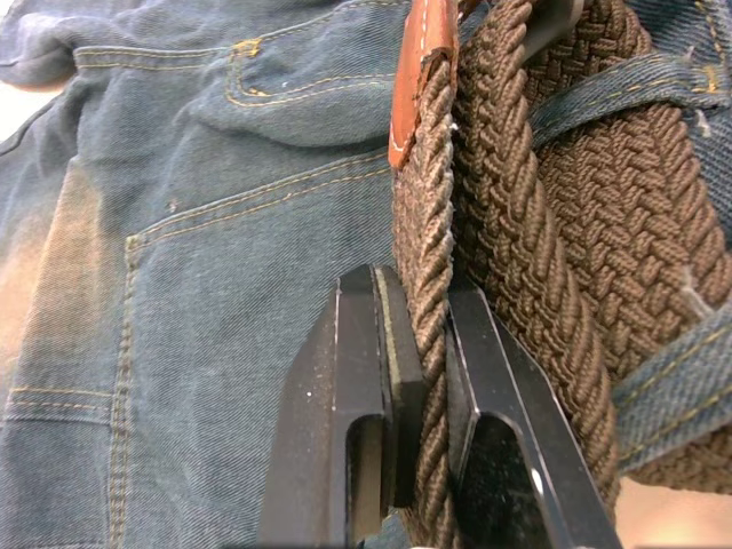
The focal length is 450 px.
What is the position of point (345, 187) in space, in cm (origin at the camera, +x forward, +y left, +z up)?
(16.6, 0.7, 3.1)

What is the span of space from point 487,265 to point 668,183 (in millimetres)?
43

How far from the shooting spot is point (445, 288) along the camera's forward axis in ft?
0.225

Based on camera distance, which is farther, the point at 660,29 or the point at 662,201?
the point at 660,29

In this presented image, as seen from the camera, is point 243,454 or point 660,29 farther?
point 243,454

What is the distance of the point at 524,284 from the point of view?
0.075m

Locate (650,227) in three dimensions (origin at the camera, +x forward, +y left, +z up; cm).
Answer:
(8.5, -5.4, 0.9)

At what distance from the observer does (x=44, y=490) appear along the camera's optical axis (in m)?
0.210

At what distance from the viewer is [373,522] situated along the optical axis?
6.0 centimetres

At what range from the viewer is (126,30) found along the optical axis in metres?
0.253

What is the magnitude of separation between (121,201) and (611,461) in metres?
0.245

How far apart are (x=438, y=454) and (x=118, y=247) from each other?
0.222 meters

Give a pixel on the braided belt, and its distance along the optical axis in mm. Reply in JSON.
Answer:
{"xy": [503, 230], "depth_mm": 78}

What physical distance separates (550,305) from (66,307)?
249 mm

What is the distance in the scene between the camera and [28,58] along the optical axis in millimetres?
315

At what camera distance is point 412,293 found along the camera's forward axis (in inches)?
2.76

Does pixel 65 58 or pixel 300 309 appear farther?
pixel 65 58

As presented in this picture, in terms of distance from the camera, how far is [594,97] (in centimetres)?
9.7
